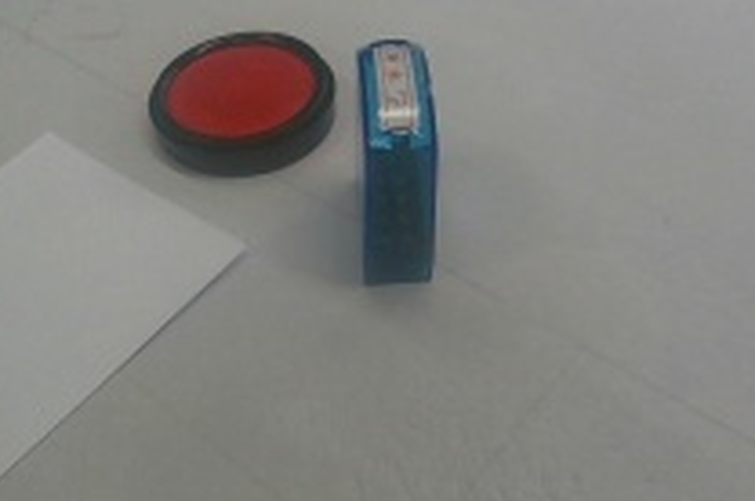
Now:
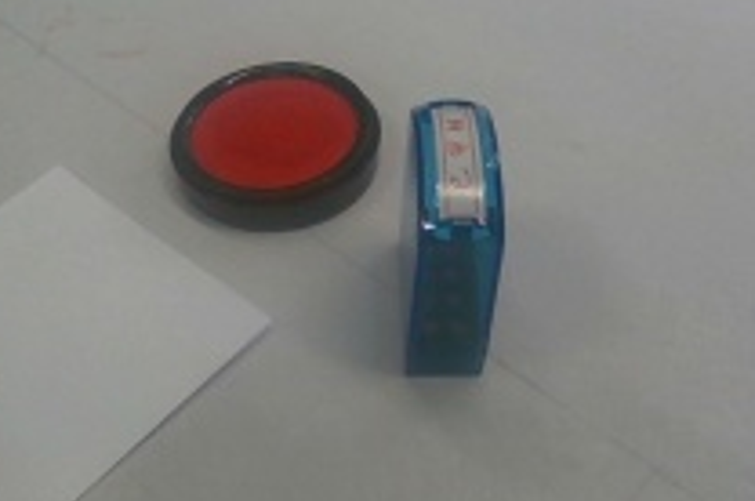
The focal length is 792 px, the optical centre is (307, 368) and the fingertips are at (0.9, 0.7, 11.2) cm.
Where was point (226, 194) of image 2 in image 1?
[199, 142]
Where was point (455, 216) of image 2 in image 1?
[393, 127]
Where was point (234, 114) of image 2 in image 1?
[204, 77]
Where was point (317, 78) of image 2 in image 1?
[278, 44]
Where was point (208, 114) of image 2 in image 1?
[181, 78]
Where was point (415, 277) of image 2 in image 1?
[365, 188]
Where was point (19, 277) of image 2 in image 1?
[19, 226]
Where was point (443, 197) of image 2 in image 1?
[384, 118]
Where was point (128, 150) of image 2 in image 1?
[111, 116]
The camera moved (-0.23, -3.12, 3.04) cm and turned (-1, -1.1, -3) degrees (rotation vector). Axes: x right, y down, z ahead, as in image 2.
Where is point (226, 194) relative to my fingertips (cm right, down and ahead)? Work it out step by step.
Match in image 1: (199, 142)
Lens distortion: small
With the camera's turn undone = (199, 142) rotated by (1, 1.1, 3) degrees = (226, 123)
Parallax in y = 123 - 194 = -71 px
Pixels from centre = 123 - 368 = -245 px
Depth = (focal length · move down - pixels from centre · move ahead) / parallax = (792 · (-3.12) - (-245) · 3.04) / (-71) = (-2471.04 - (-744.8)) / (-71) = -1726.24 / (-71) = 24.3 cm
Right of the camera = (x - centre x) · depth / focal length = (226 - 307) · 24.3 / 792 = -2.5 cm
Down from the camera = (y - centre y) · depth / focal length = (194 - 368) · 24.3 / 792 = -5.3 cm
Offset = (right, down, depth) - fingertips = (-2.5, -5.3, 24.3) - (0.9, 0.7, 11.2) = (-3.4, -6.0, 13.1) cm
Between the fingers? no
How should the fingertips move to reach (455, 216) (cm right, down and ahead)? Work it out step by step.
Match in image 1: (393, 127)
Lens distortion: small
With the camera's turn undone = (393, 127) rotated by (1, 1.1, 3) degrees = (422, 116)
Parallax in y = 116 - 216 = -100 px
Pixels from centre = 116 - 368 = -252 px
Depth = (focal length · move down - pixels from centre · move ahead) / parallax = (792 · (-3.12) - (-252) · 3.04) / (-100) = (-2471.04 - (-766.08)) / (-100) = -1704.96 / (-100) = 17.0 cm
Right of the camera = (x - centre x) · depth / focal length = (455 - 307) · 17.0 / 792 = 3.2 cm
Down from the camera = (y - centre y) · depth / focal length = (216 - 368) · 17.0 / 792 = -3.3 cm
Offset = (right, down, depth) - fingertips = (3.2, -3.3, 17.0) - (0.9, 0.7, 11.2) = (2.3, -4.0, 5.8) cm
Between the fingers? no
